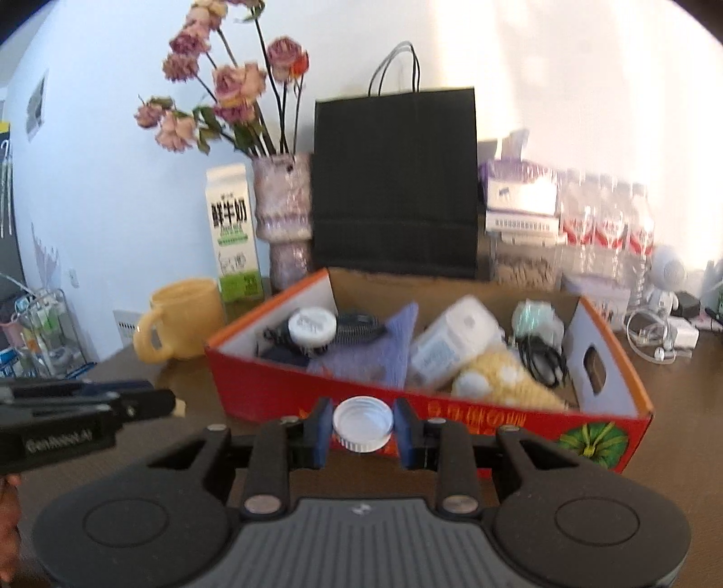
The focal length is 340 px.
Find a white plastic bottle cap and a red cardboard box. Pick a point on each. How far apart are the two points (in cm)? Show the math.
White plastic bottle cap: pixel (362, 419), depth ≈ 12.2 cm
Red cardboard box: pixel (611, 421), depth ≈ 15.1 cm
Gap in the image plane ≈ 14.6 cm
Depth gap = 15.1 − 12.2 = 2.9 cm
Distance = √(gap in the image plane² + depth gap²) = √(14.6² + 2.9²) = 14.9 cm
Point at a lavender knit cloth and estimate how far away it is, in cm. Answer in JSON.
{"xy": [380, 362], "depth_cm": 28.5}
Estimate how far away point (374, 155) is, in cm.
44.9
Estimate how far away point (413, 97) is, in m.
0.39
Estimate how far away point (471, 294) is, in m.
0.38
